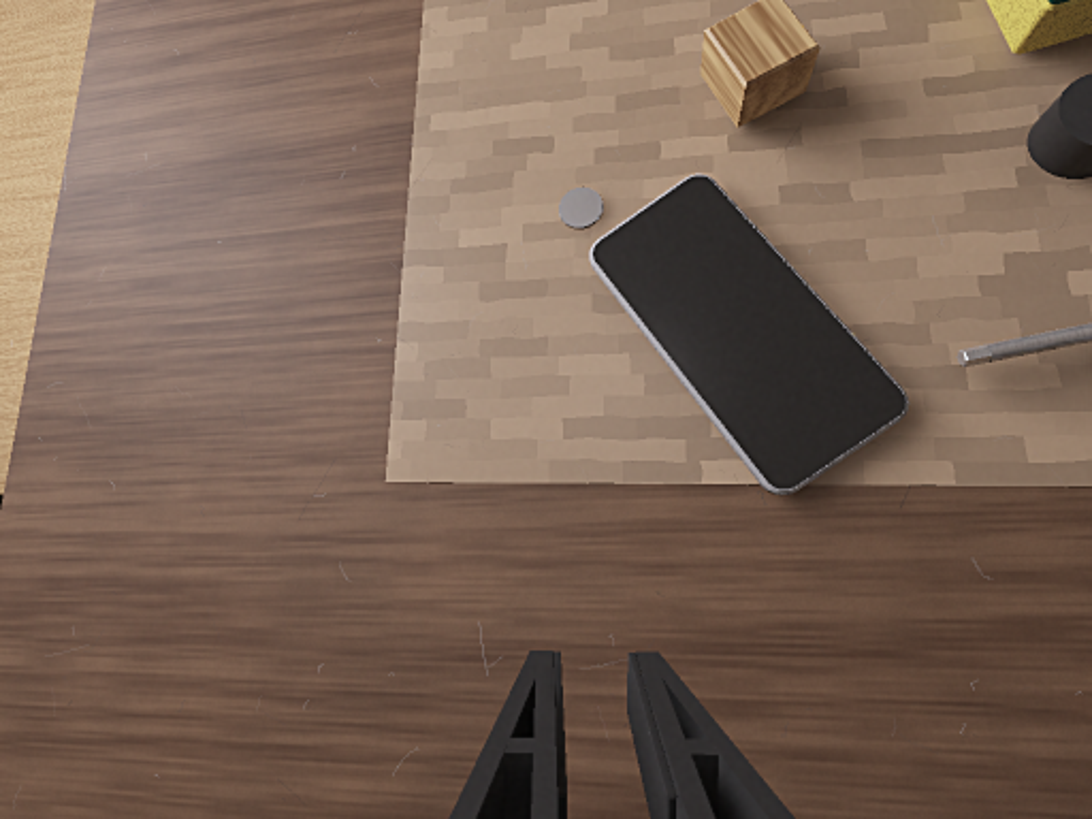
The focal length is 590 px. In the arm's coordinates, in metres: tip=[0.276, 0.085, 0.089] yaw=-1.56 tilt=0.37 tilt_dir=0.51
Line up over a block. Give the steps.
Block: pixel (758, 60)
Where the gripper would land: (629, 600)
Gap right in the image ~ 0.067 m
Gap up in the image ~ 0.251 m
Image right, in the arm's axes = (cos(yaw), sin(yaw)) = (cos(-1.56), sin(-1.56)) = (0.011, -1.000)
Image up, in the arm's axes = (-sin(yaw), cos(yaw)) = (1.000, 0.011)
Move = gap right * image right + gap up * image up = 0.067 * (0.011, -1.000) + 0.251 * (1.000, 0.011) = (0.252, -0.064) m
Goal = tip + move = (0.276, 0.085) + (0.252, -0.064) = (0.528, 0.021) m
Distance to move = sqrt(0.252**2 + (-0.064)**2) = 0.260 m
Lined up to begin with (within 0.02 m)? 0.260 >= 0.02, so no
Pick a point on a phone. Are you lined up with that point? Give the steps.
Phone: pixel (747, 335)
Where the gripper would land: (629, 600)
Gap right in the image ~ 0.057 m
Gap up in the image ~ 0.121 m
Image right, in the arm's axes = (cos(yaw), sin(yaw)) = (cos(-1.56), sin(-1.56)) = (0.011, -1.000)
Image up, in the arm's axes = (-sin(yaw), cos(yaw)) = (1.000, 0.011)
Move = gap right * image right + gap up * image up = 0.057 * (0.011, -1.000) + 0.121 * (1.000, 0.011) = (0.122, -0.056) m
Goal = tip + move = (0.276, 0.085) + (0.122, -0.056) = (0.398, 0.029) m
Distance to move = sqrt(0.122**2 + (-0.056)**2) = 0.134 m
Lined up (within 0.02 m)? 0.134 >= 0.02, so no
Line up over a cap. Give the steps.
Cap: pixel (1065, 133)
Where the gripper would land: (629, 600)
Gap right in the image ~ 0.193 m
Gap up in the image ~ 0.204 m
Image right, in the arm's axes = (cos(yaw), sin(yaw)) = (cos(-1.56), sin(-1.56)) = (0.011, -1.000)
Image up, in the arm's axes = (-sin(yaw), cos(yaw)) = (1.000, 0.011)
Move = gap right * image right + gap up * image up = 0.193 * (0.011, -1.000) + 0.204 * (1.000, 0.011) = (0.206, -0.191) m
Goal = tip + move = (0.276, 0.085) + (0.206, -0.191) = (0.482, -0.106) m
Distance to move = sqrt(0.206**2 + (-0.191)**2) = 0.281 m
Lined up to begin with (within 0.02 m)? 0.281 >= 0.02, so no
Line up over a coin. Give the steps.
Coin: pixel (581, 207)
Where the gripper would land: (629, 600)
Gap right in the image ~ -0.022 m
Gap up in the image ~ 0.199 m
Image right, in the arm's axes = (cos(yaw), sin(yaw)) = (cos(-1.56), sin(-1.56)) = (0.011, -1.000)
Image up, in the arm's axes = (-sin(yaw), cos(yaw)) = (1.000, 0.011)
Move = gap right * image right + gap up * image up = -0.022 * (0.011, -1.000) + 0.199 * (1.000, 0.011) = (0.199, 0.024) m
Goal = tip + move = (0.276, 0.085) + (0.199, 0.024) = (0.475, 0.109) m
Distance to move = sqrt(0.199**2 + 0.024**2) = 0.200 m
Lined up to begin with (within 0.02 m)? 0.200 >= 0.02, so no
